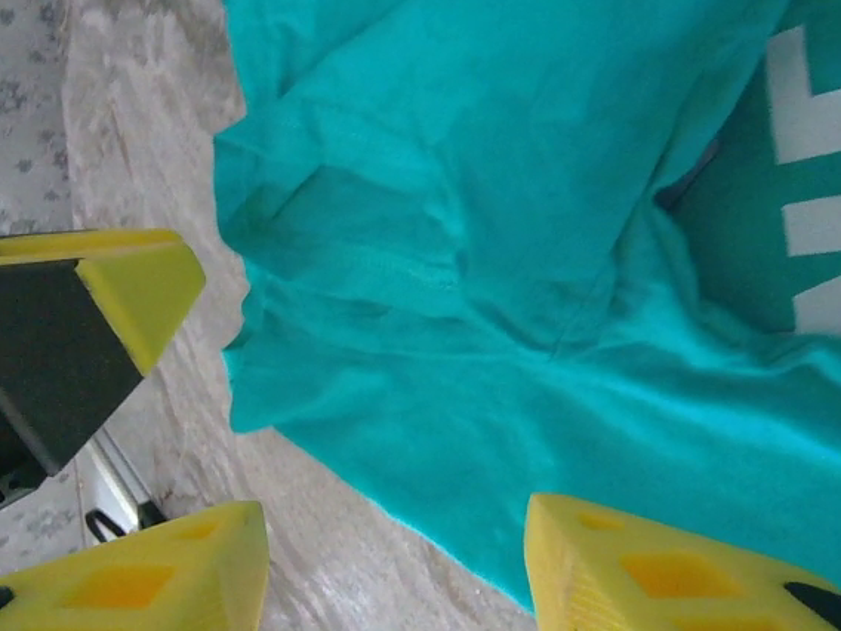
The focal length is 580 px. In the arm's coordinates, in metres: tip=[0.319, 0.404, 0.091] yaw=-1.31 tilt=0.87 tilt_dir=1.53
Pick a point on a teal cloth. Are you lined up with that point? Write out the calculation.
Teal cloth: at (462, 105)
Spot straight below the gripper: (603, 414)
Gap right in the picture ≈ -0.027 m
Gap up in the picture ≈ 0.070 m
Picture right, in the arm's axes = (cos(yaw), sin(yaw)) = (cos(-1.31), sin(-1.31)) = (0.258, -0.966)
Picture up, in the arm's axes = (-sin(yaw), cos(yaw)) = (0.966, 0.258)
Move = gap right × picture right + gap up × picture up = -0.027 × (0.258, -0.966) + 0.070 × (0.966, 0.258) = (0.061, 0.044) m
Target = tip + move = (0.319, 0.404) + (0.061, 0.044) = (0.380, 0.448) m
Distance to move = √(0.061² + 0.044²) = 0.075 m
Lined up (within 0.02 m)? 0.075 ≥ 0.02, so no
